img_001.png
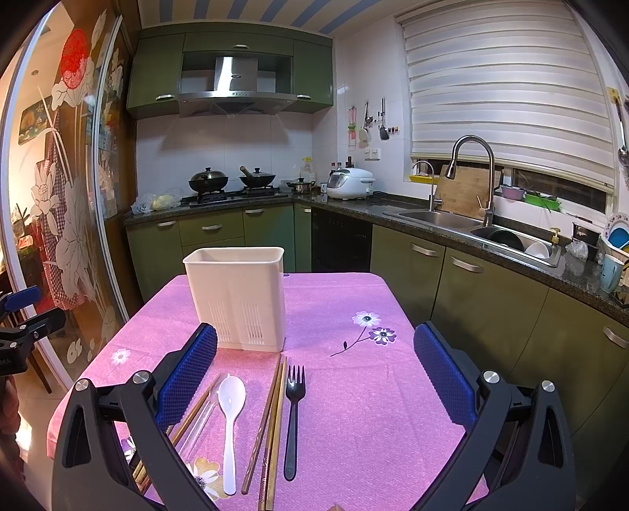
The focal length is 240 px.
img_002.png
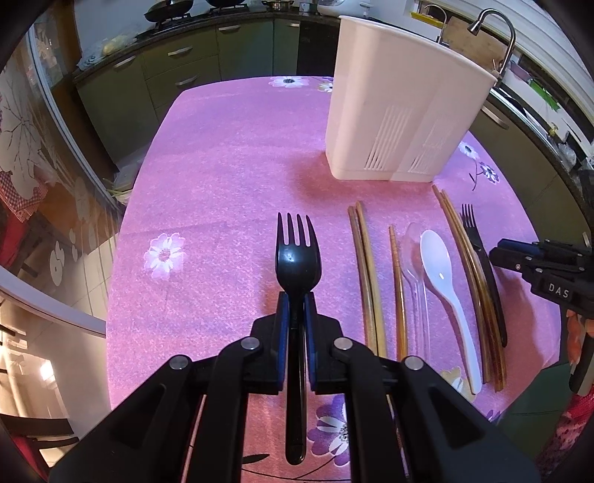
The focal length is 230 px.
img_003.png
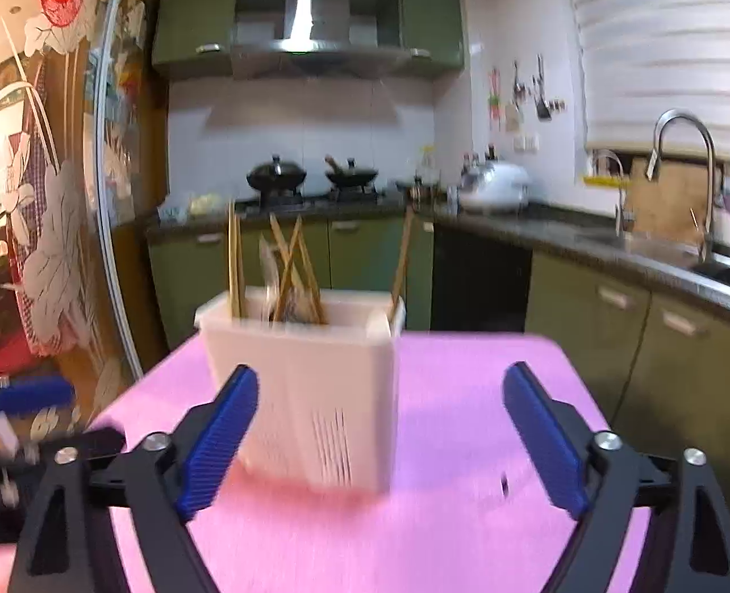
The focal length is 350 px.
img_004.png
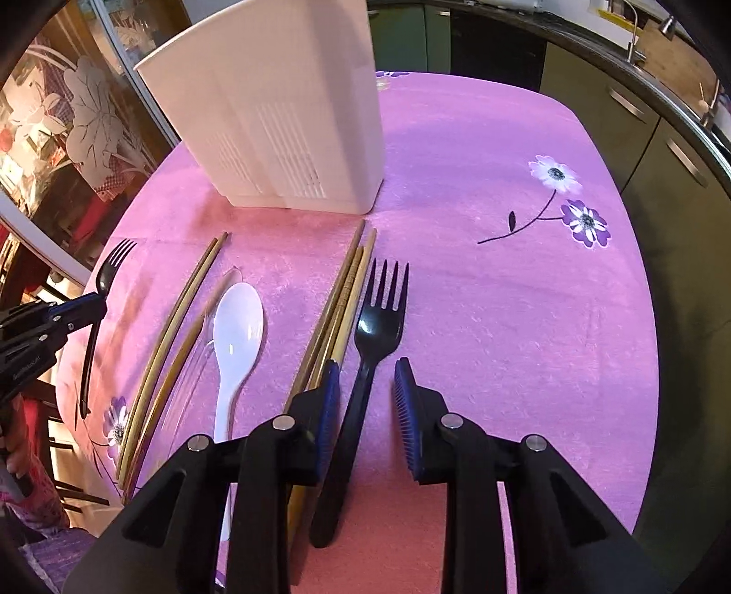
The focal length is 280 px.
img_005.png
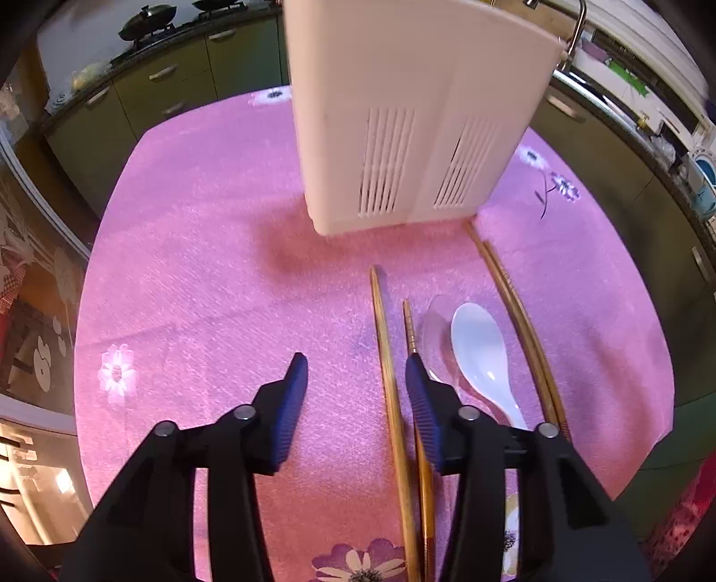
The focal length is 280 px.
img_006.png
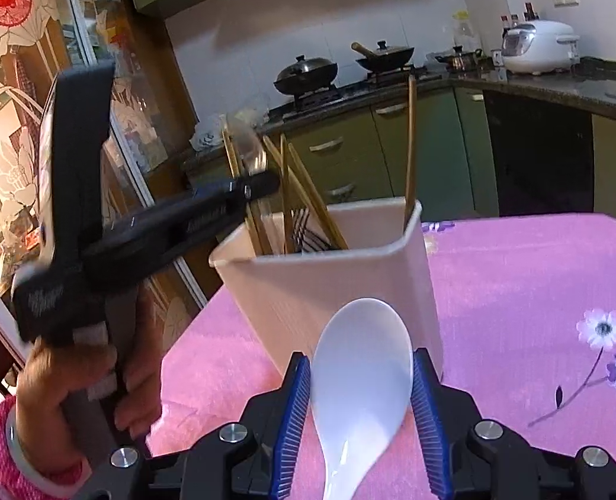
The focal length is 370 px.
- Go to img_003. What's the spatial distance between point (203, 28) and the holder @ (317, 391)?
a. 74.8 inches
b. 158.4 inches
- a
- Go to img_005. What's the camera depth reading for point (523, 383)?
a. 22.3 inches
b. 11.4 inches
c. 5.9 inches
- c
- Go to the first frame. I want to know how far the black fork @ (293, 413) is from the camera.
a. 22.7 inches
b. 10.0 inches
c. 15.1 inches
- b
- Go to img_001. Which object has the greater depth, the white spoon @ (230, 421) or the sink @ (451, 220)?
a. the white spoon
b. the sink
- b
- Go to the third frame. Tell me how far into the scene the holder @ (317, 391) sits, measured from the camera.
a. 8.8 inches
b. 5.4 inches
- a
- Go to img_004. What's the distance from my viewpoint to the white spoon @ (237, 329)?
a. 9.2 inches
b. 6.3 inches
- b
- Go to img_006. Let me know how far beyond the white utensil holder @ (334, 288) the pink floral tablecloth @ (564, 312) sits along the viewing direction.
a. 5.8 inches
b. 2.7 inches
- b
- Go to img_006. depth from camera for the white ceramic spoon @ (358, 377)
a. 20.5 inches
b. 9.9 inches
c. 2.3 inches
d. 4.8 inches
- d
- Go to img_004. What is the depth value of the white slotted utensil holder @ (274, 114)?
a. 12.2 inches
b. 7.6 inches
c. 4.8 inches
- c
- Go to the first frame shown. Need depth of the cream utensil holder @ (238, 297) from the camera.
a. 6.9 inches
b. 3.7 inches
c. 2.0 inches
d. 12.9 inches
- d
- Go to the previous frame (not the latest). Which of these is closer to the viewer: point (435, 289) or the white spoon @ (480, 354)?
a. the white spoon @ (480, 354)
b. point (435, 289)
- a
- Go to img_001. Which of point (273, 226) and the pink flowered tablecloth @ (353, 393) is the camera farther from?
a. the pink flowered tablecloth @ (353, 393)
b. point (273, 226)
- b
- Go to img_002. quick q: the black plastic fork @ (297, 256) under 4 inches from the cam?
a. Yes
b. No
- b
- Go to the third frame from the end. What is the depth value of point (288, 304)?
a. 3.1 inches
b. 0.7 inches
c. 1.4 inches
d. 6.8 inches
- d
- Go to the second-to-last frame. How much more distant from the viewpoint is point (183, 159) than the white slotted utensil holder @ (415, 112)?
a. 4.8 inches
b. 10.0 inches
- a
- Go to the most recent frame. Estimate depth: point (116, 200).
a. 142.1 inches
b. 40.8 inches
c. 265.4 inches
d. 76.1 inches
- b
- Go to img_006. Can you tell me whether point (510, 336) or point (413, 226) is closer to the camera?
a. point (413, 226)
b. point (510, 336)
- a
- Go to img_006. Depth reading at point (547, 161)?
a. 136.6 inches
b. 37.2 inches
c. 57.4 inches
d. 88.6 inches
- b
